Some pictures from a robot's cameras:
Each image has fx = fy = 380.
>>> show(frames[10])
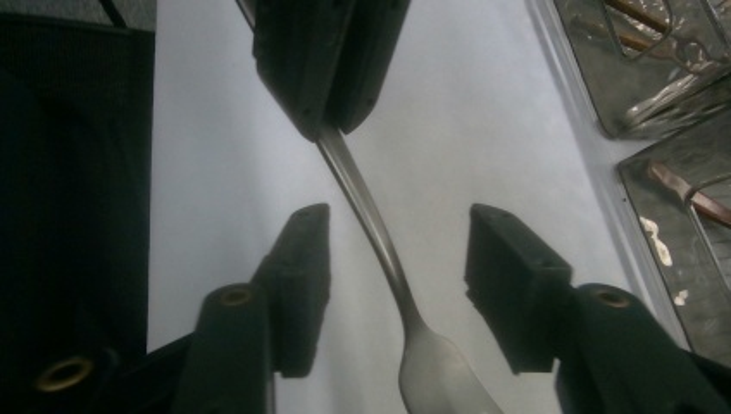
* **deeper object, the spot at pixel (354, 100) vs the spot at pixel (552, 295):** The spot at pixel (354, 100).
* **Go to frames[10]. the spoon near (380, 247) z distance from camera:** 4 in.
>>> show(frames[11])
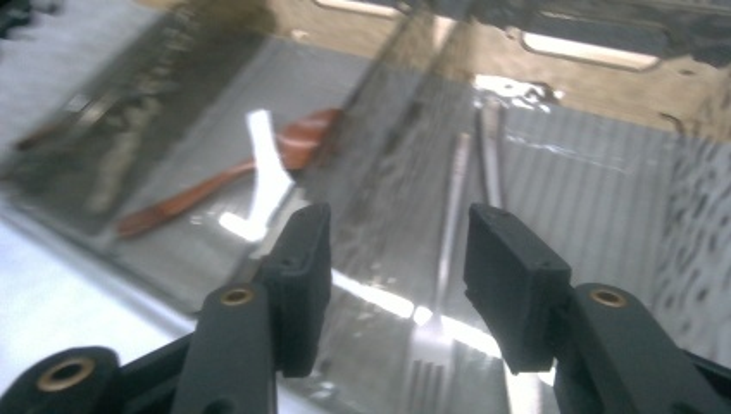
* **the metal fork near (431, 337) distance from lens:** 8 in.
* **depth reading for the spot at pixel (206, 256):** 10 in.
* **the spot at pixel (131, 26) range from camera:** 15 in.
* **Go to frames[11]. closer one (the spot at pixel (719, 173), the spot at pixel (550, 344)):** The spot at pixel (550, 344).
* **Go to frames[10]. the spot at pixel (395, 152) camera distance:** 8 in.
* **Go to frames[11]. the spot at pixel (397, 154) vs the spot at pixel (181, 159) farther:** The spot at pixel (181, 159).
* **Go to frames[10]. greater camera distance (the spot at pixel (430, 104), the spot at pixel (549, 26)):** The spot at pixel (549, 26).
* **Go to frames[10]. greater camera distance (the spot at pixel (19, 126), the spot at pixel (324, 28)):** The spot at pixel (19, 126).
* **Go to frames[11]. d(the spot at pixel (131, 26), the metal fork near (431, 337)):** 17 in.
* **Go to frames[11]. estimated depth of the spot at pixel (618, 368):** 2 in.
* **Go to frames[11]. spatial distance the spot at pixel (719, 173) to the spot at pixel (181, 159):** 13 in.
